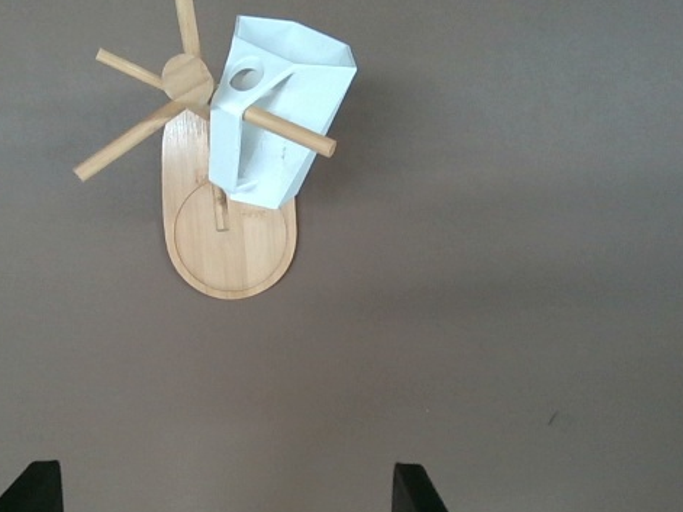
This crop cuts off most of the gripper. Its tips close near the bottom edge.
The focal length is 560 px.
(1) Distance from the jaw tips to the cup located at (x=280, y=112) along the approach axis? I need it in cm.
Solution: 17.6
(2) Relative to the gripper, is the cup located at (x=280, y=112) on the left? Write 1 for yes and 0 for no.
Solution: 0
